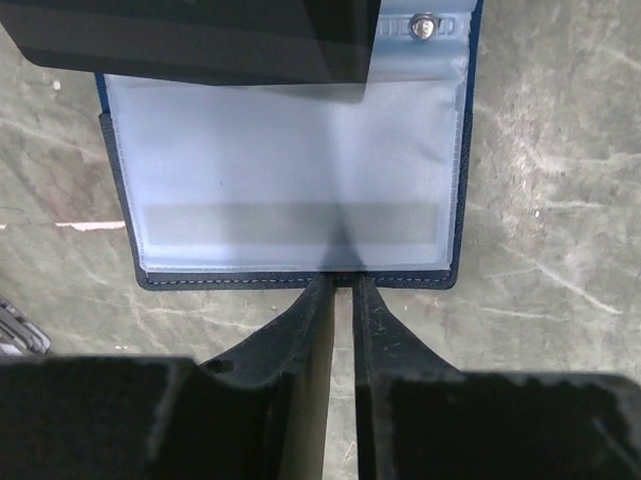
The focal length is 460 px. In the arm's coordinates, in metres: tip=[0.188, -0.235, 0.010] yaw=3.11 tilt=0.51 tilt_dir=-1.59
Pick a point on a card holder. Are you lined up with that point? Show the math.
Card holder: pixel (288, 183)
Where the gripper would land: (345, 276)
Offset right in the picture ≈ -0.015 m
Offset up in the picture ≈ 0.036 m
Picture right, in the arm's axes = (cos(yaw), sin(yaw)) = (cos(3.11), sin(3.11)) = (-1.000, 0.032)
Picture up, in the arm's axes = (-sin(yaw), cos(yaw)) = (-0.032, -1.000)
Move = offset right × picture right + offset up × picture up = -0.015 × (-1.000, 0.032) + 0.036 × (-0.032, -1.000) = (0.014, -0.036) m
New position = tip + move = (0.188, -0.235) + (0.014, -0.036) = (0.202, -0.271) m
Distance to move = √(0.014² + (-0.036)²) = 0.039 m
Lined up (within 0.02 m)? 0.039 ≥ 0.02, so no
